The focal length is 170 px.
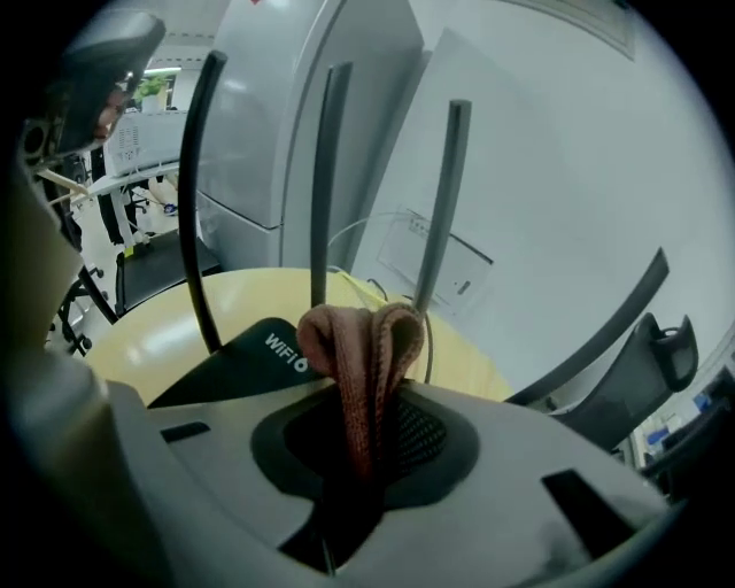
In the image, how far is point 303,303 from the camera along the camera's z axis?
218mm

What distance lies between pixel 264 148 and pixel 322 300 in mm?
365

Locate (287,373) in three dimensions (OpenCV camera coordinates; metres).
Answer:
(-0.055, 0.058, 0.106)

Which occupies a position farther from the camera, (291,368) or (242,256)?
(242,256)

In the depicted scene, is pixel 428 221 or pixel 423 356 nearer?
pixel 423 356

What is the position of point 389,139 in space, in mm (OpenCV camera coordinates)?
(91, -615, 572)

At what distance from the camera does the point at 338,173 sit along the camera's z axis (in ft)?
1.631

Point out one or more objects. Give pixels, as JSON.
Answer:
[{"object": "cloth", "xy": [358, 343]}]

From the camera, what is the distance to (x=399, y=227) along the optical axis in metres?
0.510

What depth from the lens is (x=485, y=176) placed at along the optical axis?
0.326 metres

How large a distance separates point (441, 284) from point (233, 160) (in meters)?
0.647

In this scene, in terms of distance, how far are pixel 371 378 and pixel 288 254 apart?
1.678 ft

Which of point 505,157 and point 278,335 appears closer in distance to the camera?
point 278,335

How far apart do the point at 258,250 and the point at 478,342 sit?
721 millimetres

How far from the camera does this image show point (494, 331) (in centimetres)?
45.5

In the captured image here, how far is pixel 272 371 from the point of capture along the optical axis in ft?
0.340

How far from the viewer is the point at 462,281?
1.442 ft

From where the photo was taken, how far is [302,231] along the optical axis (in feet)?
1.656
